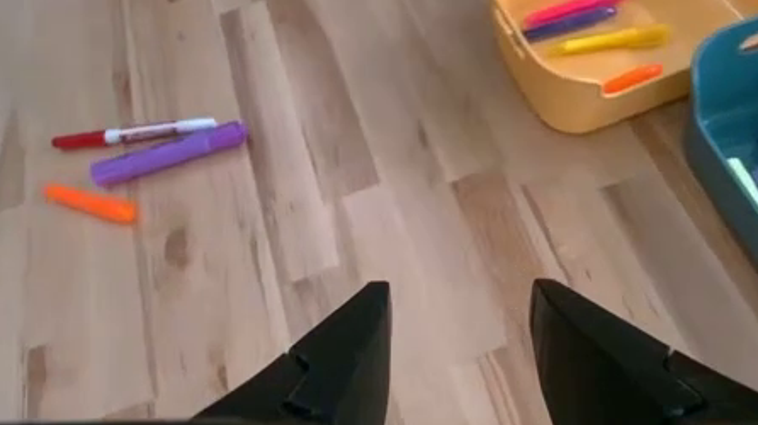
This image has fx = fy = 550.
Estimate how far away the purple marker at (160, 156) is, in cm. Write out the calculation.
True span ≈ 12.2 cm
Opposite edges: (92, 177), (247, 131)
Span in the image = √((247 - 92)² + (177 - 131)²) = 162 px
Depth = focal length × true span / span in the image = 550 × 12.2 / 162 = 41.4 cm
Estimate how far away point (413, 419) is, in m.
0.319
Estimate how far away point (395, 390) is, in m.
0.328
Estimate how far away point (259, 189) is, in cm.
40.8
